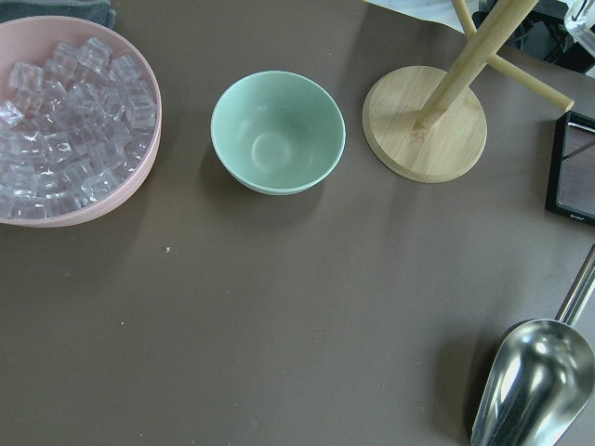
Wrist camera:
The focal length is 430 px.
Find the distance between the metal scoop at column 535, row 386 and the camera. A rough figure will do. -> 42 centimeters
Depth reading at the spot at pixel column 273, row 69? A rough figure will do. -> 51 centimeters
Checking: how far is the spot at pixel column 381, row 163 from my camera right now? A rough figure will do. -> 49 centimeters
